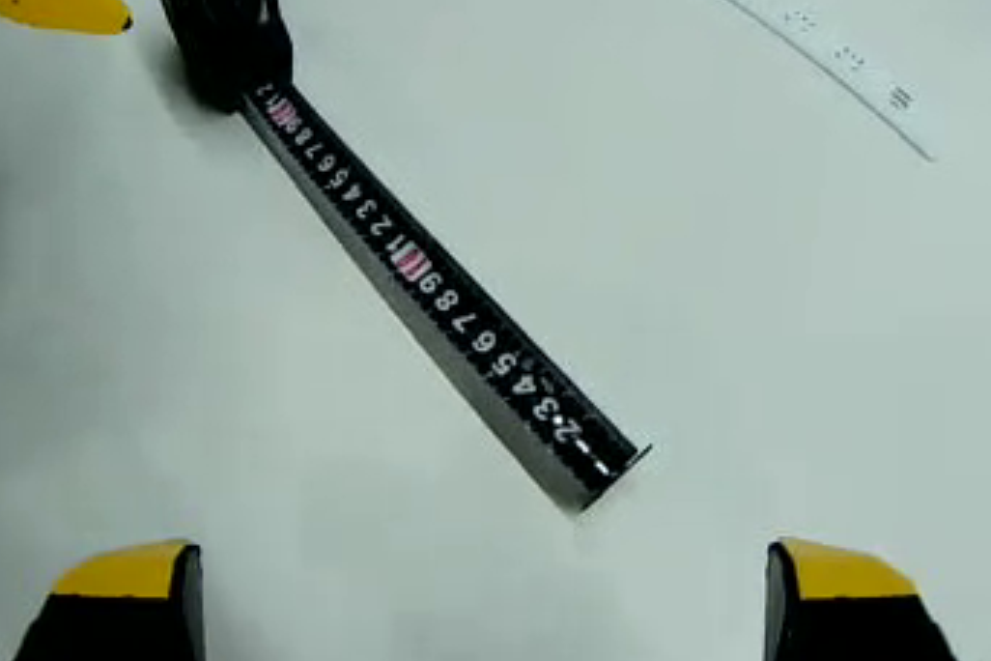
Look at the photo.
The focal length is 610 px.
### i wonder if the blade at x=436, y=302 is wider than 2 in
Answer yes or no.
No.

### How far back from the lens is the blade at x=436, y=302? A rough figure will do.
21 cm.

